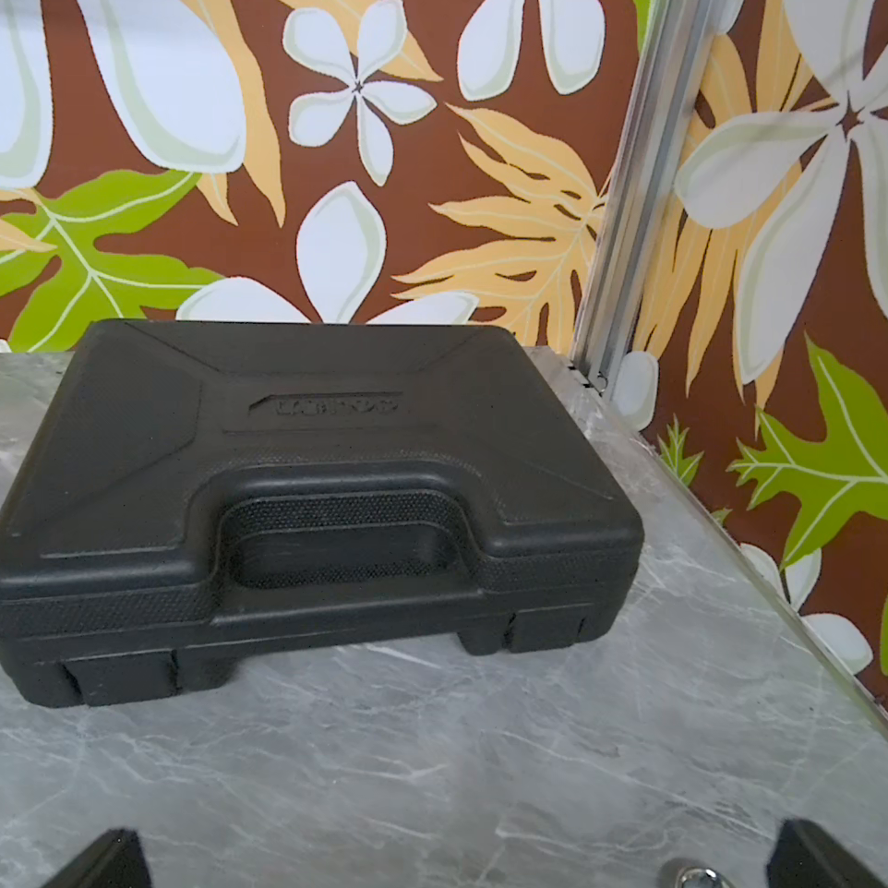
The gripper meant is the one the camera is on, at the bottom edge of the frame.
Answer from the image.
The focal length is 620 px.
Q1. Which side of the fingers is the black plastic case at pixel (x=278, y=486) on, and how far over?
a. 6.4 centimeters right b. 6.4 centimeters left
A1. b.

Q2. How far is the black plastic case at pixel (x=278, y=486) from me, looking through this camera?
a. 8.8 centimeters b. 14.4 centimeters c. 23.5 centimeters d. 38.5 centimeters
A2. c.

